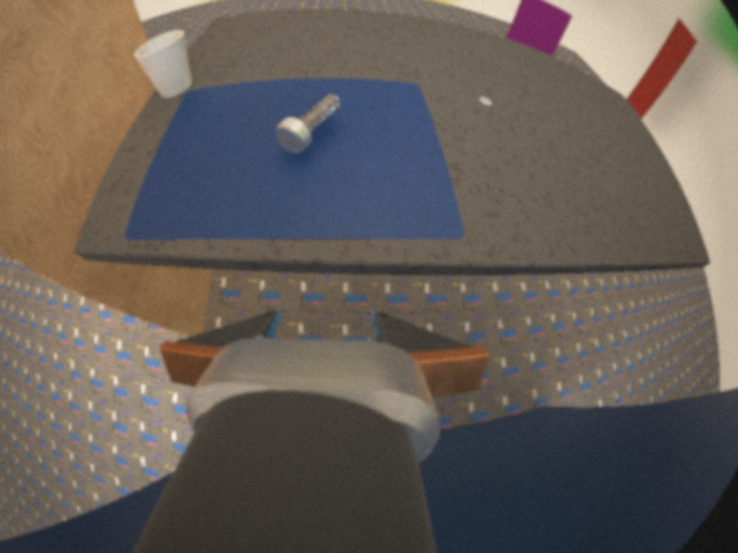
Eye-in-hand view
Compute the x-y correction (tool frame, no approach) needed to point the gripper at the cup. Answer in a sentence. For the TCP to aim directly at the cup, the required in-plane correction is 23.8 cm left and 24.5 cm up.
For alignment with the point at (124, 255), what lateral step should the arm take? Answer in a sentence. The left/right gap between the gripper fingers and the point at (124, 255) measures 21.7 cm left.
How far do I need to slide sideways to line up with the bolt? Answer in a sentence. Lining my fingers up with the bolt takes a sideways move of 3.6 cm left.
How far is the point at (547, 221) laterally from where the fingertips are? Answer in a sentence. Laterally, the point at (547, 221) lies away from the gripper tips by 24.3 cm right.
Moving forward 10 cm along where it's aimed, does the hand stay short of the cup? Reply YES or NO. YES
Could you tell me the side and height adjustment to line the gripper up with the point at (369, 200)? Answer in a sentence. To line the gripper up with the point at (369, 200), it should move 3.2 cm right and 4.4 cm up.
